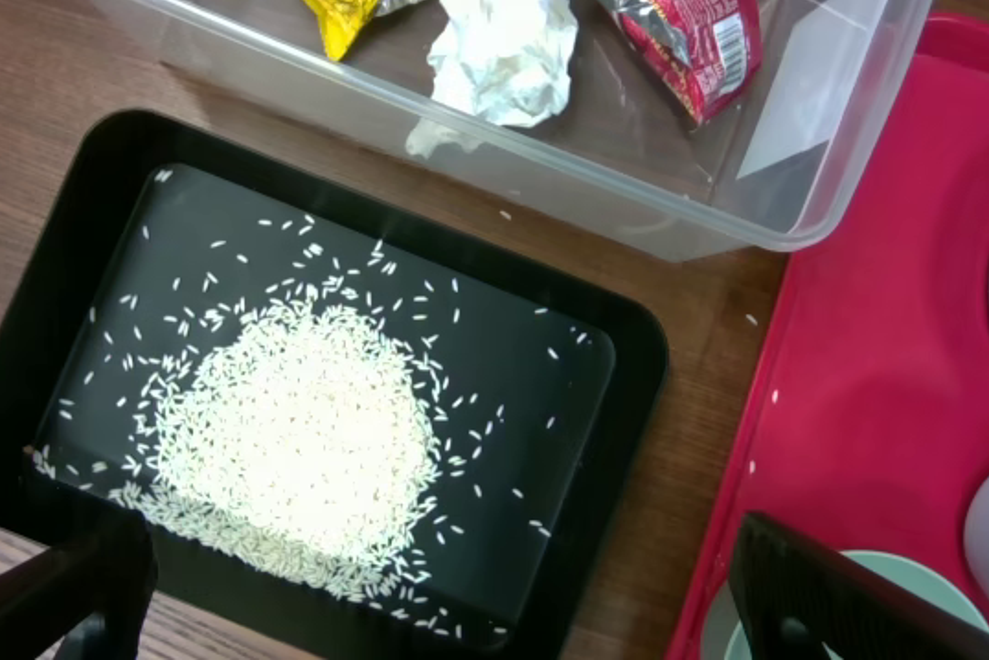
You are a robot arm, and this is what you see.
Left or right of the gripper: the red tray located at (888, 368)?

right

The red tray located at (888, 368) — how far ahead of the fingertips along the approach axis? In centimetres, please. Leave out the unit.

18.6

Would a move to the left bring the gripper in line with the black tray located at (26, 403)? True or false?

True

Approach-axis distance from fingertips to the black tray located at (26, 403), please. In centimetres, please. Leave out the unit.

15.6

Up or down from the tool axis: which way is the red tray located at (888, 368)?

down

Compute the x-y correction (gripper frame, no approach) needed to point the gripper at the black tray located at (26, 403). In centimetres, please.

19.1 left / 7.6 down

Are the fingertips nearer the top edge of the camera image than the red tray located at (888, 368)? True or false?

False

